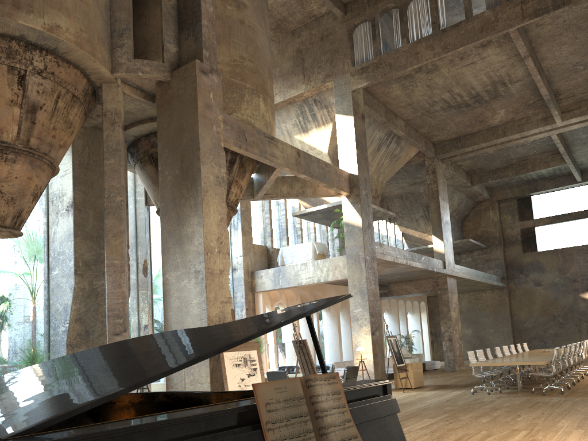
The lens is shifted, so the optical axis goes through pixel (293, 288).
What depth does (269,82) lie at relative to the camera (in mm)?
12324

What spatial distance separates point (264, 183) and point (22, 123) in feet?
20.9

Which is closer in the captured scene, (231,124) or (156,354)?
(156,354)

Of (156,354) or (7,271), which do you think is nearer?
(156,354)

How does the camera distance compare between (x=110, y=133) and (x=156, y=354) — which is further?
(x=110, y=133)

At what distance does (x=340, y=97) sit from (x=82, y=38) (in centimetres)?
866

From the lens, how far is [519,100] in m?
17.5

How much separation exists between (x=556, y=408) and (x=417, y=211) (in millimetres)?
18672

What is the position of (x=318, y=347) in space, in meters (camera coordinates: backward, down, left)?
(-1.90, 0.22, -0.09)

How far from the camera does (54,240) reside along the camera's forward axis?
35.4ft

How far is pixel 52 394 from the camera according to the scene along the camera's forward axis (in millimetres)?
1325

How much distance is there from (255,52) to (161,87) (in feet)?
11.5

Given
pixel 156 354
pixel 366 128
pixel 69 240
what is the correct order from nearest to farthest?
pixel 156 354 → pixel 69 240 → pixel 366 128

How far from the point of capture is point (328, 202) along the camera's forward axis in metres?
18.2

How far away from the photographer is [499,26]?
1248 centimetres

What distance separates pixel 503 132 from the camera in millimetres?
19335

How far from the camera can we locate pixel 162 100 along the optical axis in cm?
923

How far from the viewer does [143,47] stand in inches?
433

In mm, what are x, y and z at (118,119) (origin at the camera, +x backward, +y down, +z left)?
(-9038, -3027, 3152)

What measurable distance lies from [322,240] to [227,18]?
37.2 feet

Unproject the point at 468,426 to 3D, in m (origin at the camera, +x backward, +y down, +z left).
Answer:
(-7.96, 2.17, -2.76)

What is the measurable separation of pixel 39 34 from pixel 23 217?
2933 millimetres

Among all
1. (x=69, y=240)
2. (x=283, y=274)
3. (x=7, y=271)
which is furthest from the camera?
(x=7, y=271)
